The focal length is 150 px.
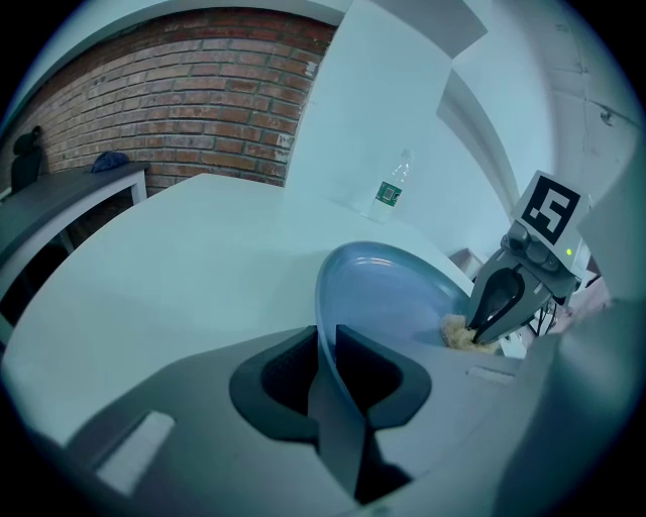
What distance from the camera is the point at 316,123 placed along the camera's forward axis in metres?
0.35

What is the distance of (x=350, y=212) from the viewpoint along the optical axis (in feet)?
1.47

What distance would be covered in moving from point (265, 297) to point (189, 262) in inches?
3.62

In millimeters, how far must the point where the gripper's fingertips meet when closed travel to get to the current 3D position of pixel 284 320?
45

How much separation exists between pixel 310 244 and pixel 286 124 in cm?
54.4

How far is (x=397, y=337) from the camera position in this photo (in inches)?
5.38

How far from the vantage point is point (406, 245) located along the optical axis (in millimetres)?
379

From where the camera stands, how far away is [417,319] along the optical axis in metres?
0.15

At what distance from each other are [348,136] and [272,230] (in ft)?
1.23

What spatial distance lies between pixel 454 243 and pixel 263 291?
0.99m

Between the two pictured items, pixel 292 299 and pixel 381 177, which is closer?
pixel 292 299

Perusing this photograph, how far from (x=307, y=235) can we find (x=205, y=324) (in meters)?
0.20

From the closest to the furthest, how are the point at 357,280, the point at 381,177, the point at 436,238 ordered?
1. the point at 357,280
2. the point at 381,177
3. the point at 436,238

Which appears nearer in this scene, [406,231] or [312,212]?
[312,212]

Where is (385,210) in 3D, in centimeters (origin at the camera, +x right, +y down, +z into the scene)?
(17.8, -13.0, 42.1)

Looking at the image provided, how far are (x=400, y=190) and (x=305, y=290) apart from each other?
0.40 meters

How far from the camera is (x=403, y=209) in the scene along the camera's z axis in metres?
0.54

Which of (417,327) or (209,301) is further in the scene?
(417,327)

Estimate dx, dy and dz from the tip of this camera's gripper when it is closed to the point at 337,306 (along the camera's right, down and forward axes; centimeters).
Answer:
(0.4, -0.5, 2.8)

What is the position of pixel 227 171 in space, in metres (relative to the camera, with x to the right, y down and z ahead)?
(-0.394, -0.340, 0.512)

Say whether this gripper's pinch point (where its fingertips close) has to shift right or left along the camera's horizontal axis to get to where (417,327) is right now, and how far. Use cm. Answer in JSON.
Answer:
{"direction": "right", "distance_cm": 9.8}

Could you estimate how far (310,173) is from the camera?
16.92 inches

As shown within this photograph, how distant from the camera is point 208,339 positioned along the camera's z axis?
0.09 metres

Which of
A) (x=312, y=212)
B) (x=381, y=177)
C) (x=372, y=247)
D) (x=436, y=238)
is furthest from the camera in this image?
(x=436, y=238)

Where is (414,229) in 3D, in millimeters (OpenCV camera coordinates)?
(377, -105, 581)

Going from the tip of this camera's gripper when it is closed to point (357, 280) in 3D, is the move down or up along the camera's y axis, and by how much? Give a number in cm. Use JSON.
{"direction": "up", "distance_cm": 2.5}

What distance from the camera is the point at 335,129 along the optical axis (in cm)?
36.3
